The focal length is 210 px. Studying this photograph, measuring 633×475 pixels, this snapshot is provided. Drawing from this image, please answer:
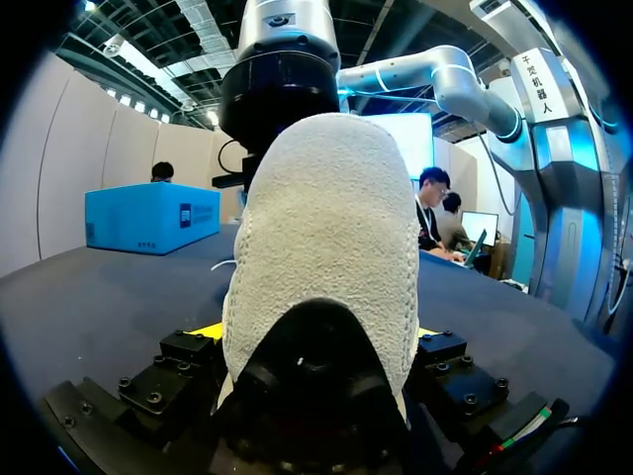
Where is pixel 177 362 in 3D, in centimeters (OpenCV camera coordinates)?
(-4.9, 4.3, 5.4)

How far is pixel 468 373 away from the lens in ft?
0.147

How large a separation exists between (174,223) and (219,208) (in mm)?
298

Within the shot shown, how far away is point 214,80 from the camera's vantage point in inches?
125.96

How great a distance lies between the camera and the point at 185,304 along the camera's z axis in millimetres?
175

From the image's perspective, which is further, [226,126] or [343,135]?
[226,126]

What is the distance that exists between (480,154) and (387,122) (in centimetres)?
193.0

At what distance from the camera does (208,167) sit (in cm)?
240.5

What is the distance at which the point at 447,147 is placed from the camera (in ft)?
6.740

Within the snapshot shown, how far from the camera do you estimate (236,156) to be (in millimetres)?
2351

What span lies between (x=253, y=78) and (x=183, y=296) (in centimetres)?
21.4

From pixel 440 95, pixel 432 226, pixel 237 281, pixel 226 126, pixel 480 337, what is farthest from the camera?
pixel 432 226

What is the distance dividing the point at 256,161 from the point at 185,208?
36.7 cm

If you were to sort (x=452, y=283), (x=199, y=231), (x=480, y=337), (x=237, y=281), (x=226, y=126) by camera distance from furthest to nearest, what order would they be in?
(x=199, y=231) > (x=452, y=283) > (x=480, y=337) > (x=226, y=126) > (x=237, y=281)

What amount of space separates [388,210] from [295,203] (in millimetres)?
28

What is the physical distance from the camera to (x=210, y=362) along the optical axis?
0.207 feet

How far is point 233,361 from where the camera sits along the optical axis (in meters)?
0.054

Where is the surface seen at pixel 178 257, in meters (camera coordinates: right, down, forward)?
(-0.252, 0.029, 0.328)

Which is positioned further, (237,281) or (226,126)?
(226,126)

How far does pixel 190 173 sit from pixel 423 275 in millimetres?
2709

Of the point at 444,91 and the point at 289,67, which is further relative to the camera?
the point at 444,91

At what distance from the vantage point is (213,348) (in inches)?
2.69

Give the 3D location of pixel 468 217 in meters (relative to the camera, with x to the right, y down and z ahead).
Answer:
(1.875, -0.306, 2.041)
